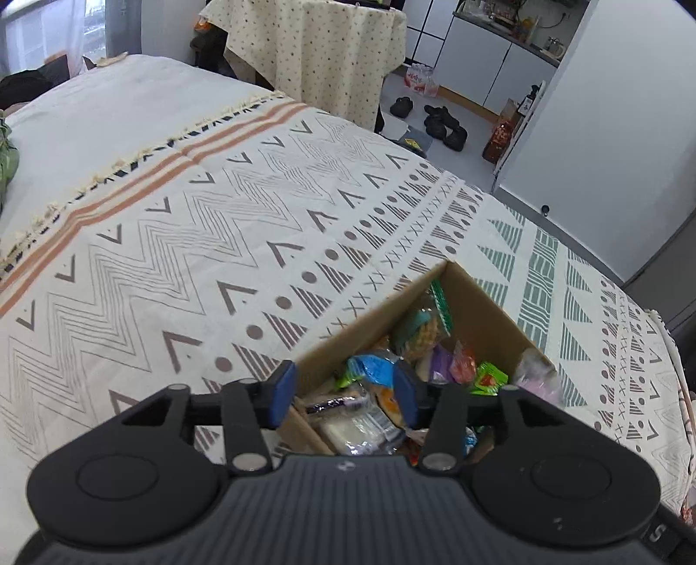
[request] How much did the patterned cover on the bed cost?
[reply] I can't tell what the cover cost from a photo.
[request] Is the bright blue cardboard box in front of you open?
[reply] It's open, but it's brown, not blue.
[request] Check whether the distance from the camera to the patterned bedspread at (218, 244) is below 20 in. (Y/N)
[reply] Y
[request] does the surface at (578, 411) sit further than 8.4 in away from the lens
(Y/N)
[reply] Y
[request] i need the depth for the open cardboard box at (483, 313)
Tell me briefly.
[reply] 11 in.
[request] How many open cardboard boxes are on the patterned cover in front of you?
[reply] There is one open cardboard box on the cover.
